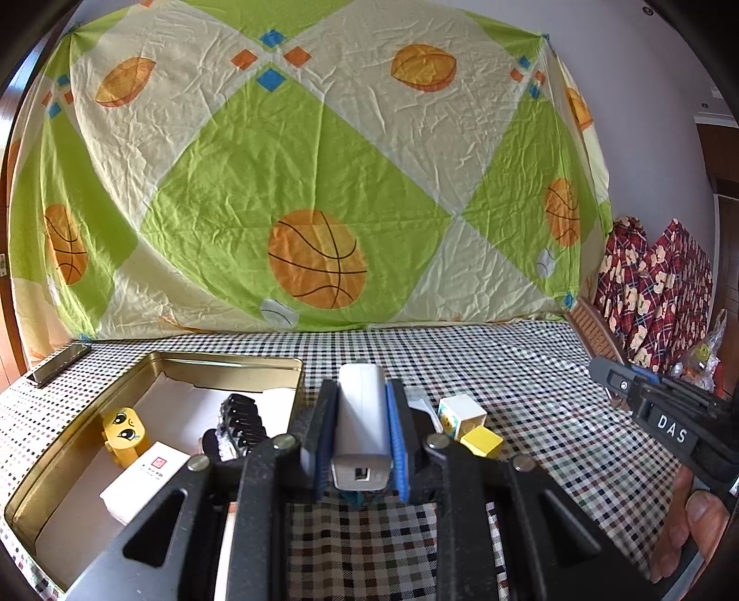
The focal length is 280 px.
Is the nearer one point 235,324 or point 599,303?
point 235,324

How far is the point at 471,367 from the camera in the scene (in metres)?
0.381

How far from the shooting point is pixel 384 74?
34.9 centimetres

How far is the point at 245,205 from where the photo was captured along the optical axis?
0.375 metres

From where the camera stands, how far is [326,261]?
431 mm

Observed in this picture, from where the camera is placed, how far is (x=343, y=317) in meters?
0.478

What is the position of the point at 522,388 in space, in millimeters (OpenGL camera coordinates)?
(212, -96, -321)

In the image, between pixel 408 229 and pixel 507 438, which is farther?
pixel 408 229

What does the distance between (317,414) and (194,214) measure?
406mm

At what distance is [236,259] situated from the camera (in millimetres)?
398

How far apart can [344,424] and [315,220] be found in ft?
1.192

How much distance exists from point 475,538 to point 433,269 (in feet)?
1.521

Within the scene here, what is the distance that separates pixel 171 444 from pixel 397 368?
0.293m

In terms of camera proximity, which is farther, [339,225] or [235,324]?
[235,324]

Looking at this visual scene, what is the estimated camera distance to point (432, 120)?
393mm

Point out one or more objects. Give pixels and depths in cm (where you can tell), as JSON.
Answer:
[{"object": "gold tin", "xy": [153, 365], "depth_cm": 26.8}, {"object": "yellow emoji block", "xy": [124, 432]}, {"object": "white power bank", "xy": [361, 430], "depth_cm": 9.9}, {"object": "white box", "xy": [143, 481]}, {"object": "checked tablecloth", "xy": [531, 393], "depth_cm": 30.6}]

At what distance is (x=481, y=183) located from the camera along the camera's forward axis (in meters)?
0.444

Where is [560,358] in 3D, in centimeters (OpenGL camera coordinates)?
(34.6, -7.4, -39.7)
